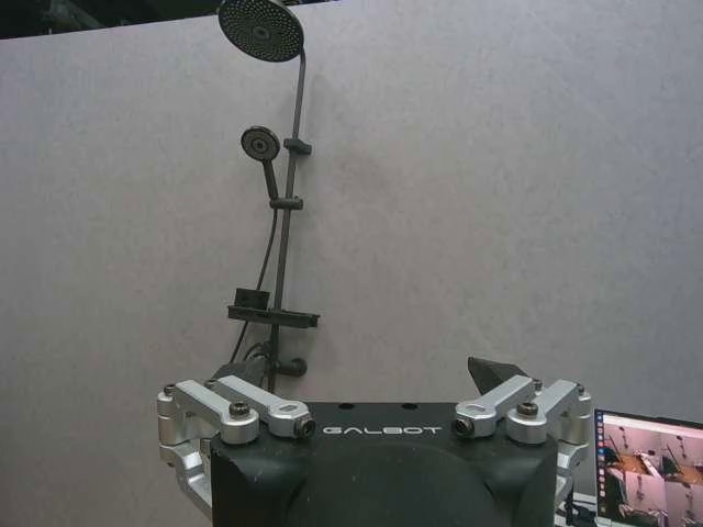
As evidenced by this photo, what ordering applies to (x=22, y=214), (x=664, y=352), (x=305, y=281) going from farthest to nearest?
(x=22, y=214)
(x=305, y=281)
(x=664, y=352)

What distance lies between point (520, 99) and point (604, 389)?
84.7 centimetres

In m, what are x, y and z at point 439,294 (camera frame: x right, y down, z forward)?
(0.280, 0.088, 1.293)

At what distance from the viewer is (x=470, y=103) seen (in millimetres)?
1298

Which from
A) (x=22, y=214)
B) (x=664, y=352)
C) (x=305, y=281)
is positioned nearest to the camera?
(x=664, y=352)

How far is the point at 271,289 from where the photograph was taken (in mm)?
1464

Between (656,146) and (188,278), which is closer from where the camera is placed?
(656,146)

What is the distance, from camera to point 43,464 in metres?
1.74

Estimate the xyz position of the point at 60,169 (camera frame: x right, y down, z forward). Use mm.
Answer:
(-1206, -406, 1807)

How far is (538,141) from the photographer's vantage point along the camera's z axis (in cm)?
123.1

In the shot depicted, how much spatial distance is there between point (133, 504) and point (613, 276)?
1.79 m

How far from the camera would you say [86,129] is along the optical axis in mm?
1774

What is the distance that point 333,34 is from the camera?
1454mm

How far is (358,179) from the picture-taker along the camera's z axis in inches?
54.88

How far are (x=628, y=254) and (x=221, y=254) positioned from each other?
1263mm

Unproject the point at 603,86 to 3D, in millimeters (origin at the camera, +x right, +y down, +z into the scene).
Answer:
(715, -499, 1188)

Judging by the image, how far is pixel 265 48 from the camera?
118.0 cm

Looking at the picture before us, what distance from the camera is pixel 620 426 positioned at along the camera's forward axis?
3.193ft

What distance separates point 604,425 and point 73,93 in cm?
222.3

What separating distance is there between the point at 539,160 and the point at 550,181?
6.8 centimetres

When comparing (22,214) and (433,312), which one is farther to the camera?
(22,214)

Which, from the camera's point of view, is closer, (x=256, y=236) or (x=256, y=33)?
(x=256, y=33)

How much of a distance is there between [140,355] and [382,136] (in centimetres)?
119.4
